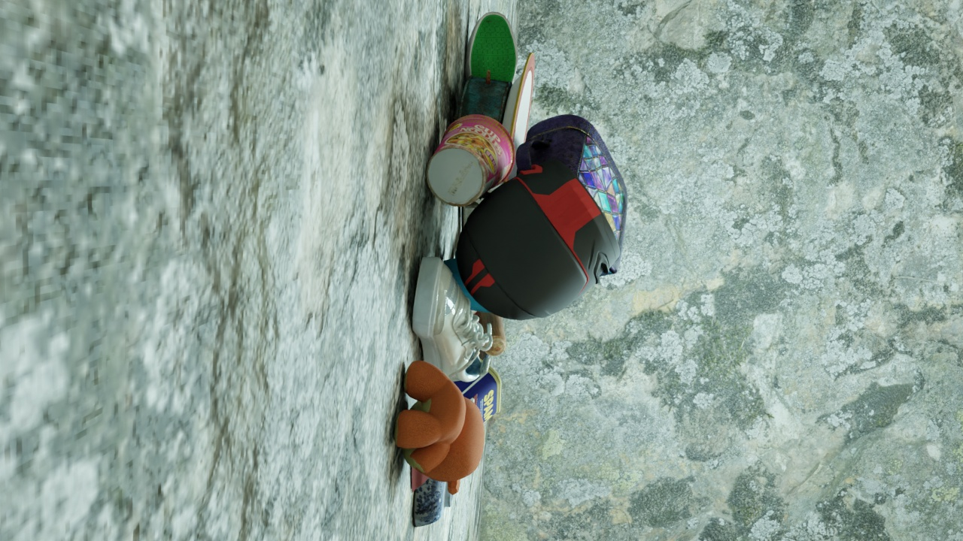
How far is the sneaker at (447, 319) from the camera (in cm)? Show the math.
Opposite edges: (418, 273), (487, 371)
Real span across the view ≈ 14.4 cm
Span in pixels = √((487 − 418)² + (371 − 273)²) = 120 px
Focal length ≈ 690 px
Depth = focal length × real span / span in pixels = 690 × 14.4 / 120 = 82.8 cm
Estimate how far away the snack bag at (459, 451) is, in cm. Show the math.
Opposite edges: (478, 404), (413, 489)
Real span across the view ≈ 14.2 cm
Span in pixels = √((478 − 413)² + (489 − 404)²) = 107 px
Depth = focal length × real span / span in pixels = 690 × 14.2 / 107 = 91.6 cm
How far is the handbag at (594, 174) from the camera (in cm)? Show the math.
Opposite edges: (527, 132), (623, 243)
Real span across the view ≈ 22.0 cm
Span in pixels = √((623 − 527)² + (243 − 132)²) = 147 px
Depth = focal length × real span / span in pixels = 690 × 22.0 / 147 = 103.3 cm
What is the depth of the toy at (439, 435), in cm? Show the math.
Opposite edges: (415, 361), (453, 493)
Real span across the view ≈ 15.4 cm
Span in pixels = √((453 − 415)² + (493 − 361)²) = 137 px
Depth = focal length × real span / span in pixels = 690 × 15.4 / 137 = 77.6 cm
